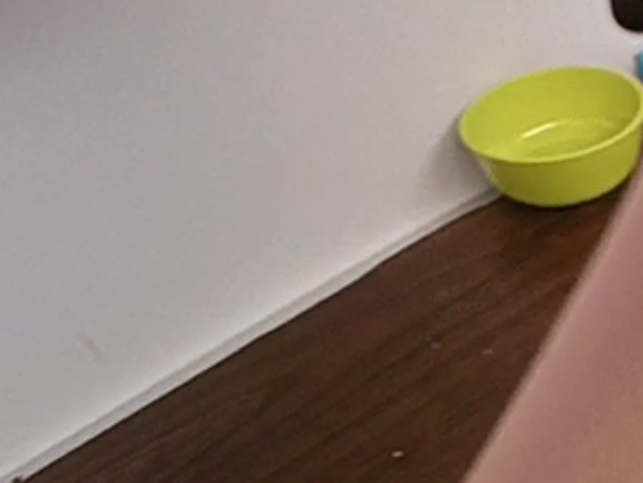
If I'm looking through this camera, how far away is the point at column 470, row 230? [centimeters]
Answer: 44.8 cm.
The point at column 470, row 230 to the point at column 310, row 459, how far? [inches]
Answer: 7.0 in.
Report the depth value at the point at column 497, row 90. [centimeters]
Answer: 46.8 cm.
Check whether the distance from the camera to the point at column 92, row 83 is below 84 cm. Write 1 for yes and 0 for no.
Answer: 1
